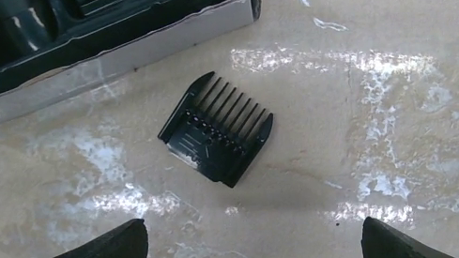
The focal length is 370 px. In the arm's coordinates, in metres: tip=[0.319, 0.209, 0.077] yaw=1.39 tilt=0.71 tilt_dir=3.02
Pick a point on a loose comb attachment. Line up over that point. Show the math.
Loose comb attachment: at (217, 129)
Going straight down, the gripper lands at: (260, 195)
Offset right in the image ≈ -0.022 m
Offset up in the image ≈ 0.039 m
Image right, in the arm's axes = (cos(yaw), sin(yaw)) = (cos(1.39), sin(1.39)) = (0.180, 0.984)
Image up, in the arm's axes = (-sin(yaw), cos(yaw)) = (-0.984, 0.180)
Move = offset right · image right + offset up · image up = -0.022 · (0.180, 0.984) + 0.039 · (-0.984, 0.180) = (-0.042, -0.015) m
Goal = tip + move = (0.319, 0.209) + (-0.042, -0.015) = (0.277, 0.194) m
Distance to move = √((-0.042)² + (-0.015)²) = 0.045 m
Lined up before the move (within 0.02 m)? 0.045 ≥ 0.02, so no
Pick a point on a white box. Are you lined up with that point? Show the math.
White box: at (137, 41)
Going straight down, the gripper lands at: (260, 195)
Offset right in the image ≈ -0.046 m
Offset up in the image ≈ 0.074 m
Image right, in the arm's axes = (cos(yaw), sin(yaw)) = (cos(1.39), sin(1.39)) = (0.180, 0.984)
Image up, in the arm's axes = (-sin(yaw), cos(yaw)) = (-0.984, 0.180)
Move = offset right · image right + offset up · image up = -0.046 · (0.180, 0.984) + 0.074 · (-0.984, 0.180) = (-0.081, -0.032) m
Goal = tip + move = (0.319, 0.209) + (-0.081, -0.032) = (0.238, 0.177) m
Distance to move = √((-0.081)² + (-0.032)²) = 0.087 m
Lined up (within 0.02 m)? 0.087 ≥ 0.02, so no
